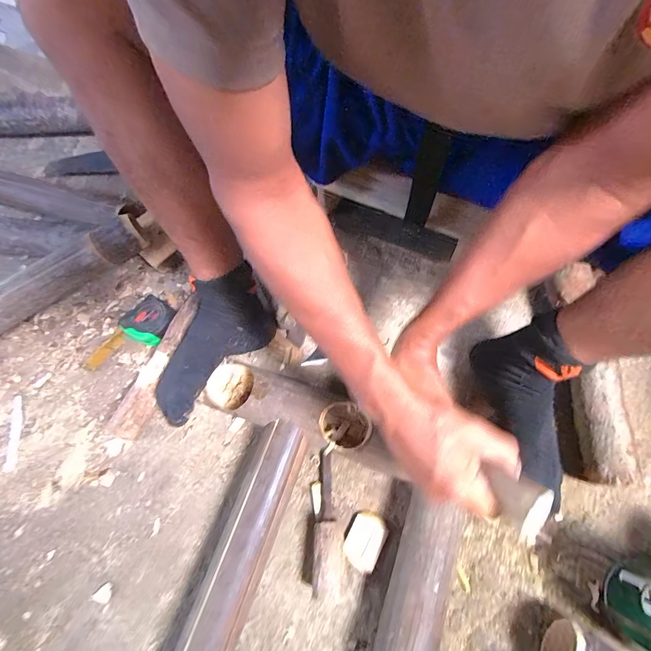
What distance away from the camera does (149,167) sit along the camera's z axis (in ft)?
1.215

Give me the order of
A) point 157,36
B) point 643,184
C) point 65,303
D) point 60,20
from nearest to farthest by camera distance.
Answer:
point 157,36
point 643,184
point 60,20
point 65,303

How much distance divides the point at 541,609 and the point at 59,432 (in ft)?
2.298

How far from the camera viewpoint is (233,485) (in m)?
0.496

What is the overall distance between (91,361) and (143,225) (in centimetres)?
25.3

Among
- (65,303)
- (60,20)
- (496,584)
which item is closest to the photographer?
(60,20)

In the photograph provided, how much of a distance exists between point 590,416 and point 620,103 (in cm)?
37.8

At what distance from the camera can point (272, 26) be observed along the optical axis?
7.71 inches

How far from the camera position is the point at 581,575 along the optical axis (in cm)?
42.3

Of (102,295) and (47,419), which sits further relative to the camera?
(102,295)

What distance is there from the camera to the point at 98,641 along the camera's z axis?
0.432m

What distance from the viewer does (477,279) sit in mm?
341

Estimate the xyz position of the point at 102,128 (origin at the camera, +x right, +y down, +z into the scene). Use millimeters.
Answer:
(-217, -192, 341)

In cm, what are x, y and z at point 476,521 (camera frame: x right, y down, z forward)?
(19.5, 25.4, 45.4)

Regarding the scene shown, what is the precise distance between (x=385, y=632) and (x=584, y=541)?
0.899ft

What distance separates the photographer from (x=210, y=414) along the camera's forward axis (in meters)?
0.533

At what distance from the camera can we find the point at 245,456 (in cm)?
50.5

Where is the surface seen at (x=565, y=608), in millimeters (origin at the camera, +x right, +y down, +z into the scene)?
(282, 332, 410)

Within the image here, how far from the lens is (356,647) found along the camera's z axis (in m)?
0.409

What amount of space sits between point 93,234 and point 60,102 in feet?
1.277

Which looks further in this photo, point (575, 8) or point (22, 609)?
point (22, 609)

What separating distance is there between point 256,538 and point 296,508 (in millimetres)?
75

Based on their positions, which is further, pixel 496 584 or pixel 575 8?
pixel 496 584
